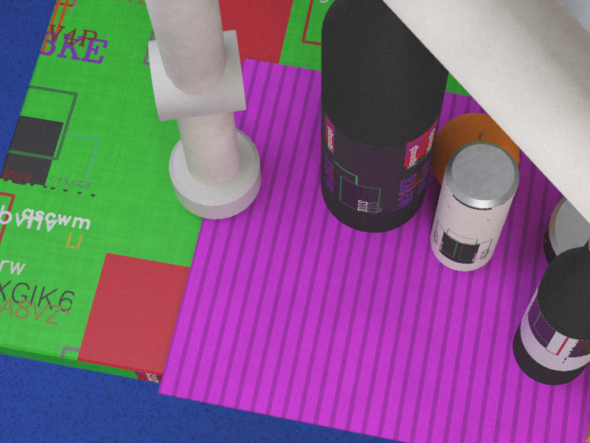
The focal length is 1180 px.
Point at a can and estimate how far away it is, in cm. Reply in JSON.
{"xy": [473, 205], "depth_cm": 83.7}
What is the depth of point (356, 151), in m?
0.845
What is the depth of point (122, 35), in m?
1.056
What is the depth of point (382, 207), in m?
0.926
